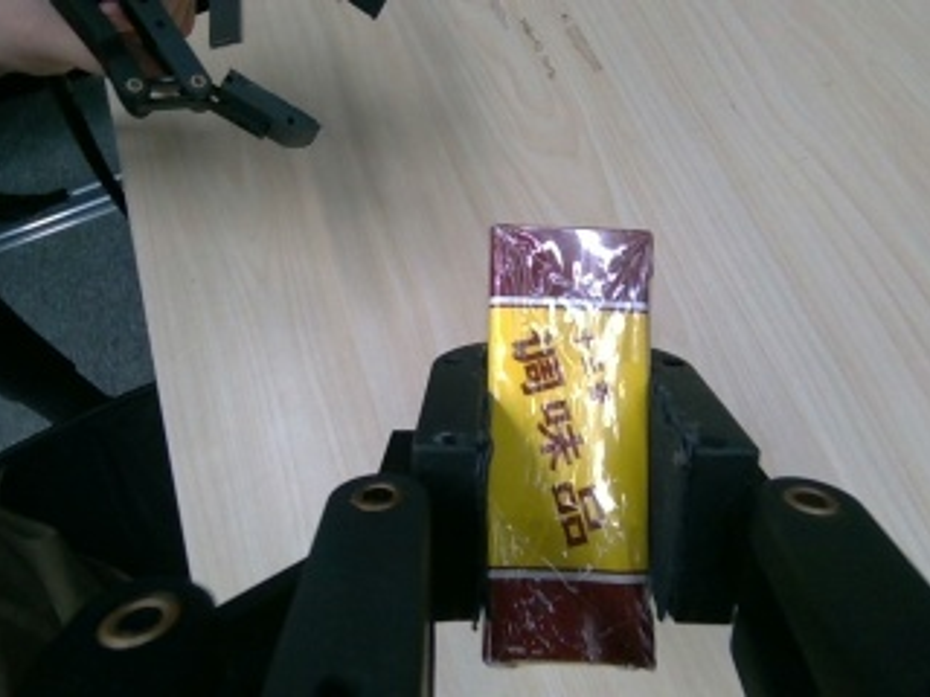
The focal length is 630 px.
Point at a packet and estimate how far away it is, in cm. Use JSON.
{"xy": [568, 611], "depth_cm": 8.4}
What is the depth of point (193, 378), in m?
0.331
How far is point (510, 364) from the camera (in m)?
0.090
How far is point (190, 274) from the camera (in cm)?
35.4
